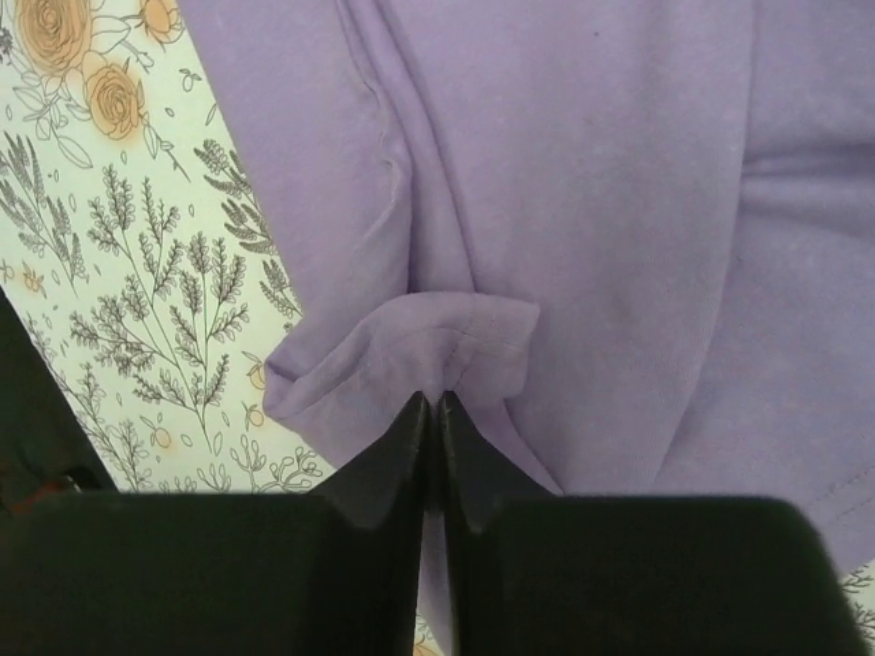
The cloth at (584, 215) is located 65mm from the end effector's fingertips.
